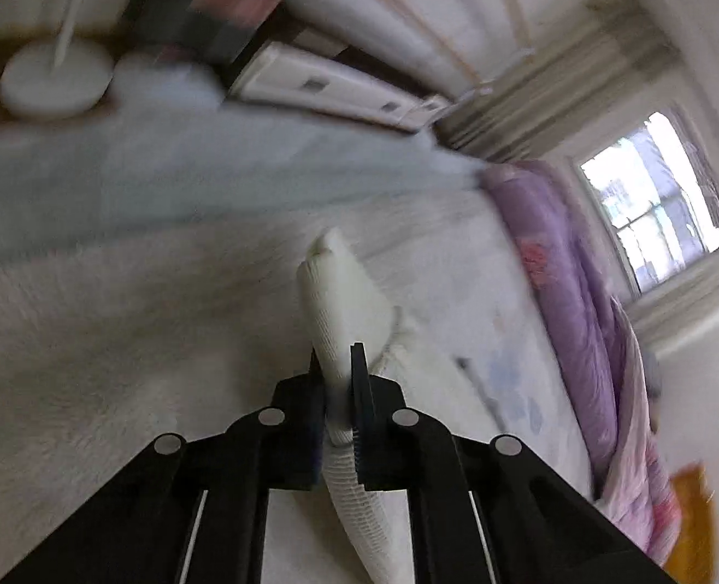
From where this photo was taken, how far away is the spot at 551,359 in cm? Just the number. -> 57.3
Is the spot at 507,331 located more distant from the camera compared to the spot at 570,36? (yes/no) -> no
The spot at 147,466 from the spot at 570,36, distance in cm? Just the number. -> 336.0
